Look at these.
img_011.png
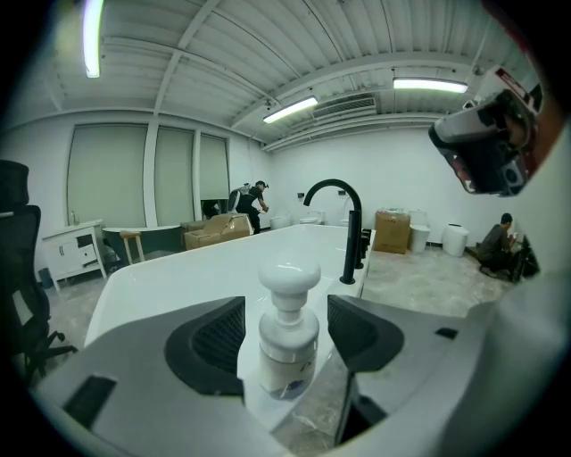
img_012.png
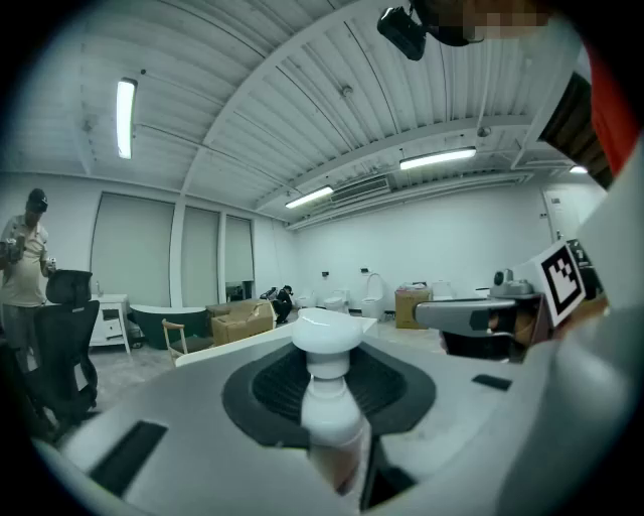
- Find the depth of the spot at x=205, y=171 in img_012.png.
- 2.09 metres
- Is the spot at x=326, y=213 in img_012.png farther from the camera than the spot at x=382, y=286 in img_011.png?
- Yes
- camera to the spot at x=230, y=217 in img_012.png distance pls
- 3.30 metres
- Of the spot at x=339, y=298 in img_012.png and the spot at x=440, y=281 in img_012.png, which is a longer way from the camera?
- The spot at x=339, y=298 in img_012.png
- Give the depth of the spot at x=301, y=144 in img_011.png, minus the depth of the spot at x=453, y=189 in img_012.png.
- 0.96 metres
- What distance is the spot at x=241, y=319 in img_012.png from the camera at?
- 1.97 metres
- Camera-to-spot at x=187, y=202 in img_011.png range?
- 2.49 metres
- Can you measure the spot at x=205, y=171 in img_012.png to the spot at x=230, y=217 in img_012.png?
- 1.34 metres
